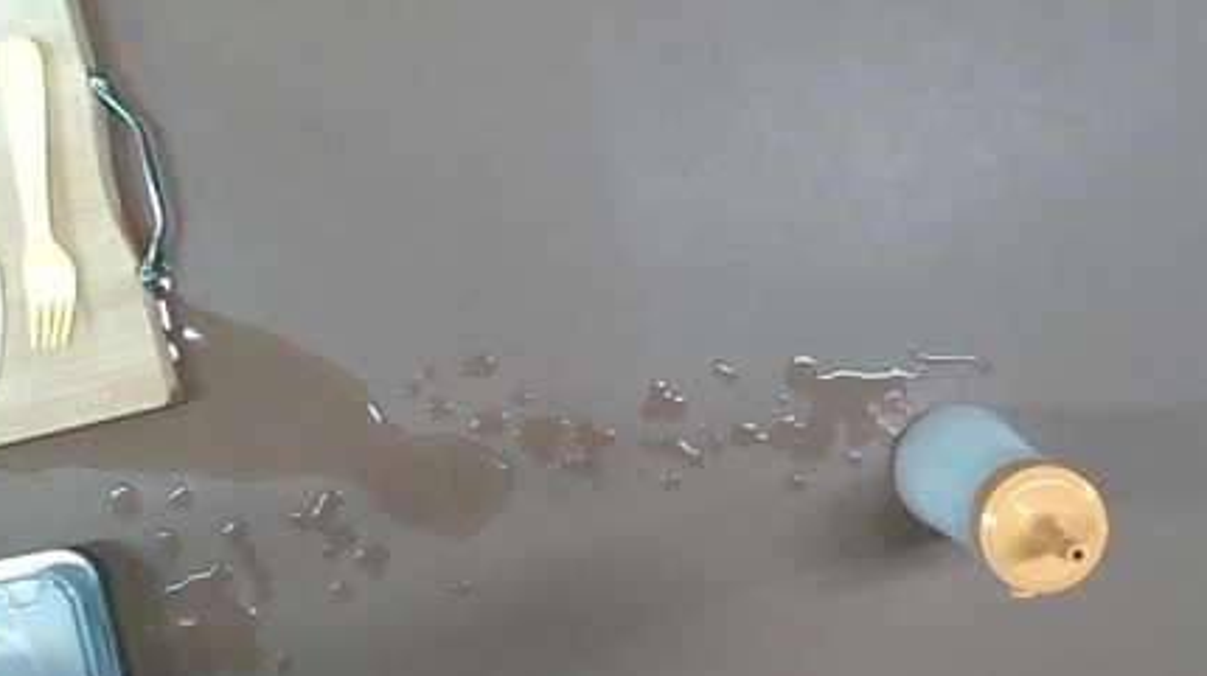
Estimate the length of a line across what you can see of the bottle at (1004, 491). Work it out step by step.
Physical size ≈ 4.9 cm
Edges: (964, 543), (1035, 452)
Size in pixels = √((1035 - 964)² + (543 - 452)²) = 115 px
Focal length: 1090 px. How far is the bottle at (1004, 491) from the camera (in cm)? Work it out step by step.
Depth = focal length · physical size / size in pixels = 1090 · 4.9 / 115 = 46.4 cm
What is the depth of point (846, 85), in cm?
58.3
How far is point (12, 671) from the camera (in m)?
0.56
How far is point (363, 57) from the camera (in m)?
0.58
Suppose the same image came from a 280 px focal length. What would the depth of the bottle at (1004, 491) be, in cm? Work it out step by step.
Depth = focal length · physical size / size in pixels = 280 · 4.9 / 115 = 11.9 cm
